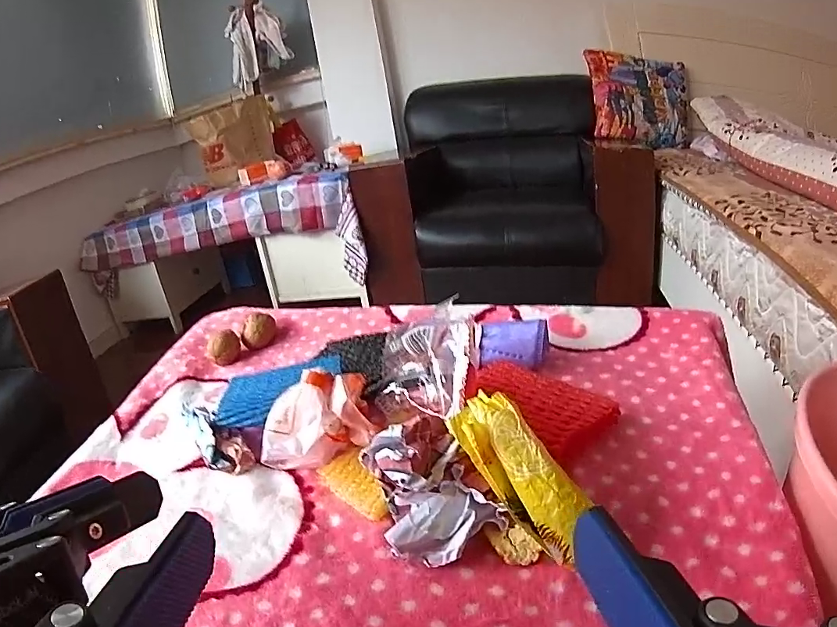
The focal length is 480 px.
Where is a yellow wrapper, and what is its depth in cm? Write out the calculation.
Pixel: (489, 425)
Edges: (498, 497), (550, 457)
Span in pixels = √((550 − 498)² + (497 − 457)²) = 66 px
Physical span ≈ 3.0 cm
Depth = focal length × physical span ÷ span in pixels = 480 × 3.0 ÷ 66 = 21.8 cm
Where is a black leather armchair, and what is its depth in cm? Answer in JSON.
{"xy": [498, 172], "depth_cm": 161.1}
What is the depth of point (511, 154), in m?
1.585
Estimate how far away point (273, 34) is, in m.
1.587
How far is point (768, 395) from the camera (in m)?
0.624
